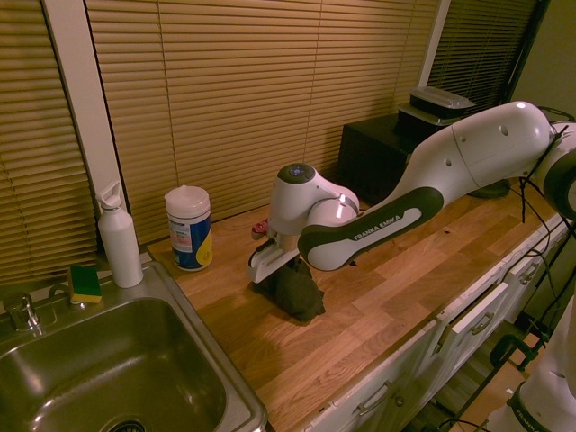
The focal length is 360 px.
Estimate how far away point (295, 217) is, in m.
0.696
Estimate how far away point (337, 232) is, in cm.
60.1
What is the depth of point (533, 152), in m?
0.496
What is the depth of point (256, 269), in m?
0.757
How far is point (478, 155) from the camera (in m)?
0.515
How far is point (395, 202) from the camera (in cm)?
55.5
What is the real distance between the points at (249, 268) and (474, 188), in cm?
45.7
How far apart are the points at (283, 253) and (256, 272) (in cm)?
7.8
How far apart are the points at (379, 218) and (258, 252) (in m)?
0.274
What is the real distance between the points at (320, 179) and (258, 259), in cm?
21.3
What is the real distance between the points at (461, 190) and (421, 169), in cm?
6.8
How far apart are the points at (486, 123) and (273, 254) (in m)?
0.452
